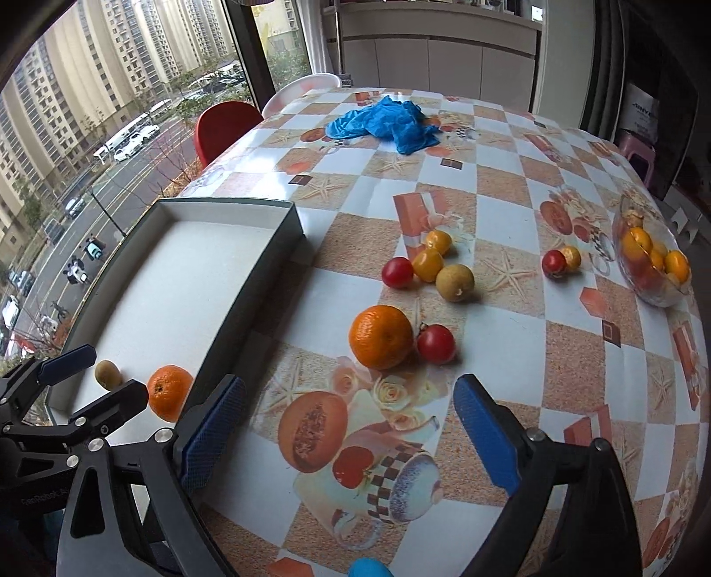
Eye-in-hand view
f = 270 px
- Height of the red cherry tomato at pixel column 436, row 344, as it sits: 19 mm
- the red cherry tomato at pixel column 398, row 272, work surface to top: 19 mm
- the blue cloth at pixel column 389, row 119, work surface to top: 36 mm
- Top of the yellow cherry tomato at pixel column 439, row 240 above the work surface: 17 mm
